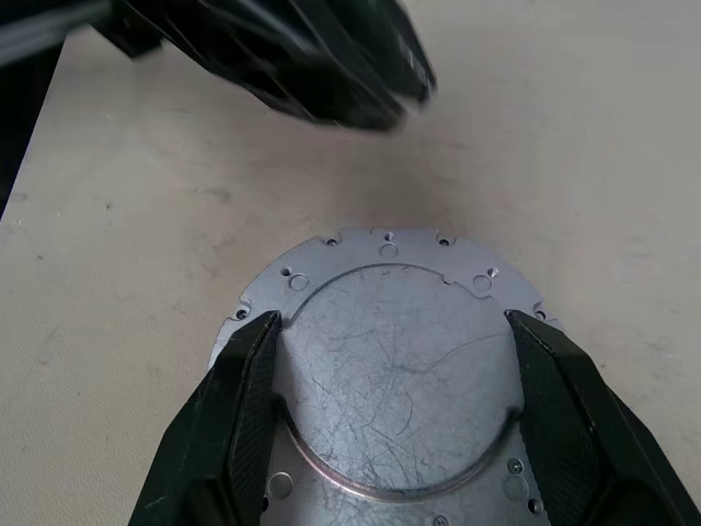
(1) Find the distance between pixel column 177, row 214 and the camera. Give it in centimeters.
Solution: 17.0
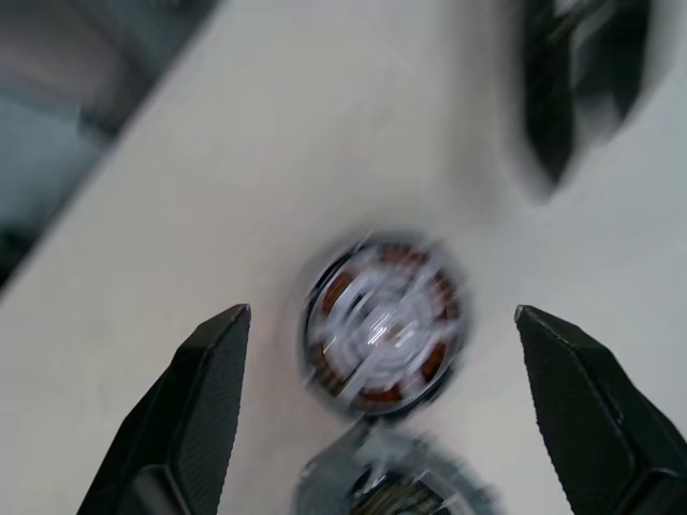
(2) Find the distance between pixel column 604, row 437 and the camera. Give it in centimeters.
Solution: 6.8
